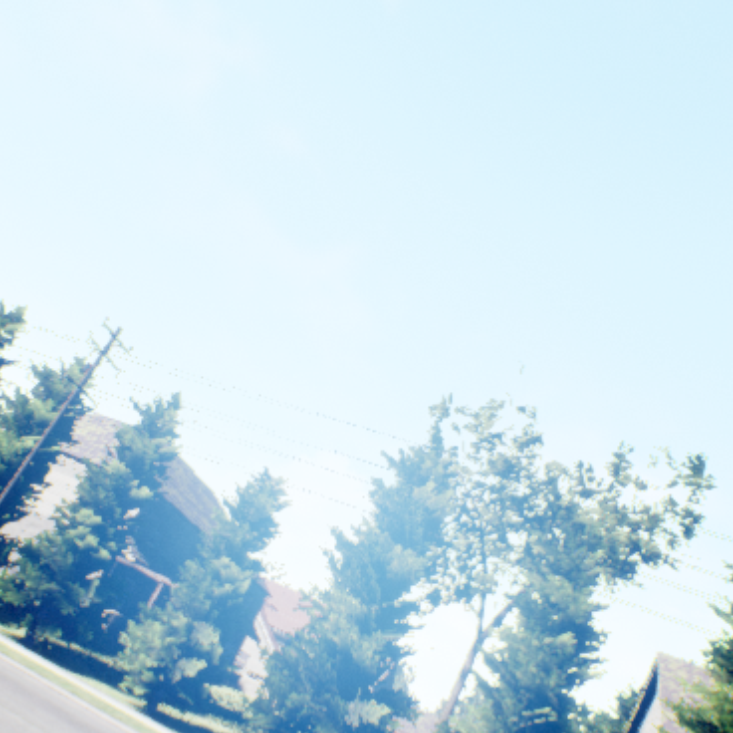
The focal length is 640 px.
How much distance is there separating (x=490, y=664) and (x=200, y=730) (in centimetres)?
1069

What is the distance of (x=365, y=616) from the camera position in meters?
19.2

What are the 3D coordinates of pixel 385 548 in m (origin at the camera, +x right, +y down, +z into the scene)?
(0.62, 6.24, 20.81)

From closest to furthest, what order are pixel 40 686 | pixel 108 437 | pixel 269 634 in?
1. pixel 40 686
2. pixel 108 437
3. pixel 269 634

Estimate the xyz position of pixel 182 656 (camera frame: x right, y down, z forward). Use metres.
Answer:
(-6.05, 9.60, 19.58)

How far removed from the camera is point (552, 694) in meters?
17.4

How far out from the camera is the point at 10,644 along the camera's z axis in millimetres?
18773

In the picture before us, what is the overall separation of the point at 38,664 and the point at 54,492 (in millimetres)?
16639

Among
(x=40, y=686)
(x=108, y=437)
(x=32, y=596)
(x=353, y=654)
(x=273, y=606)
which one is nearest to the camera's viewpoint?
(x=40, y=686)

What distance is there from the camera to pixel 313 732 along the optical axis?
1773cm

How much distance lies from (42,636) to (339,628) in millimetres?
10783

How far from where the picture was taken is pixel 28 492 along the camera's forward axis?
24.6 meters

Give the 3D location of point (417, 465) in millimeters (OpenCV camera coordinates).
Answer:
(1774, 3676, 22516)

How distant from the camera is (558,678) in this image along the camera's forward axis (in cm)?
1690

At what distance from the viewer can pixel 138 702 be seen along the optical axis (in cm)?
2048

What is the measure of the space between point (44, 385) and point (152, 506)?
346 inches

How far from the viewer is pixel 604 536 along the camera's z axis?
36.2m

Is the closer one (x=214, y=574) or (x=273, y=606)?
(x=214, y=574)

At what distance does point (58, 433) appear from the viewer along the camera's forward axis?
27357mm

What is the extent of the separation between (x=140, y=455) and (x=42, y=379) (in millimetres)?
6414

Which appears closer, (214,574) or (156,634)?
(156,634)

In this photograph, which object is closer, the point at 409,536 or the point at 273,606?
the point at 409,536

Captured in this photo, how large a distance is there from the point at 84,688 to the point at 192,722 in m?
5.81
